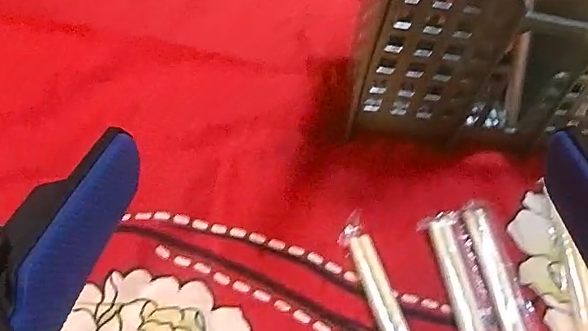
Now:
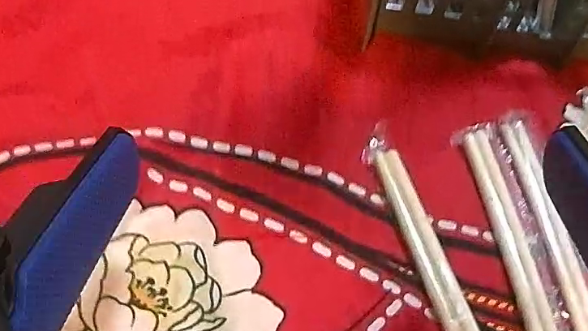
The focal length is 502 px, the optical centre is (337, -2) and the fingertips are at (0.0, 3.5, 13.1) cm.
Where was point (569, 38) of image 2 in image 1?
[533, 131]
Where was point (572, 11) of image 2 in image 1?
[534, 108]
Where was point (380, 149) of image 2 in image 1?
[354, 234]
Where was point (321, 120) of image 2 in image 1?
[304, 208]
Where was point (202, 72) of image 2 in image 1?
[202, 164]
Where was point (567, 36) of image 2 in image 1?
[531, 130]
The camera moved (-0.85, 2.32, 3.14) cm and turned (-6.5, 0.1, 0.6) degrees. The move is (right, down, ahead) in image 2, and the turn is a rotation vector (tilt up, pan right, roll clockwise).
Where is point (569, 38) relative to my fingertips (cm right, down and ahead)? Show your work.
In image 1: (533, 131)
Lens distortion: too large to triangulate
Depth ≈ 23.8 cm
Right of the camera ≈ 11.9 cm
Down from the camera ≈ 2.0 cm
From the fingertips = (right, down, depth) − fingertips = (11.9, 2.0, 23.8) − (0.0, 3.5, 13.1) = (11.9, -1.5, 10.7) cm
Is that point where the fingertips would close? no
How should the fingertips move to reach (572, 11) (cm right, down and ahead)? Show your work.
In image 1: (534, 108)
Lens distortion: too large to triangulate
Depth ≈ 22.7 cm
Right of the camera ≈ 11.5 cm
Down from the camera ≈ 0.6 cm
From the fingertips = (right, down, depth) − fingertips = (11.5, 0.6, 22.7) − (0.0, 3.5, 13.1) = (11.5, -2.9, 9.6) cm
Is that point where the fingertips would close? no
